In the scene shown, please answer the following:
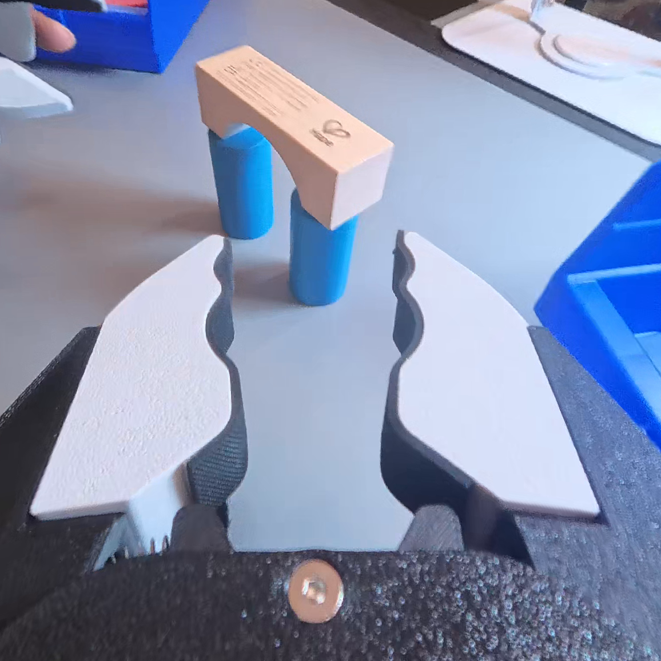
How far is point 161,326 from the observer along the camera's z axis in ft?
0.30

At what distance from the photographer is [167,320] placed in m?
0.09

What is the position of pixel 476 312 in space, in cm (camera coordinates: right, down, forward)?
(3.0, -0.5, 9.7)

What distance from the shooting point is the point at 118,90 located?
31.3cm

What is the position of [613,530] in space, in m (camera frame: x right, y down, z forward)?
(0.036, 0.024, 0.064)

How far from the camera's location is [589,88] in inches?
13.98

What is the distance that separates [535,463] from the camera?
0.233ft

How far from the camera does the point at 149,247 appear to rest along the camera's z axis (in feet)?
0.79

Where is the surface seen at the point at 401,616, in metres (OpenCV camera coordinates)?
(0.007, 0.029, 0.053)

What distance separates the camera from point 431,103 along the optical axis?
33.6cm

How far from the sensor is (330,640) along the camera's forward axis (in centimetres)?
5.1

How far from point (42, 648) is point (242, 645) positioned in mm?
20

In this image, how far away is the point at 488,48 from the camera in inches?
14.97
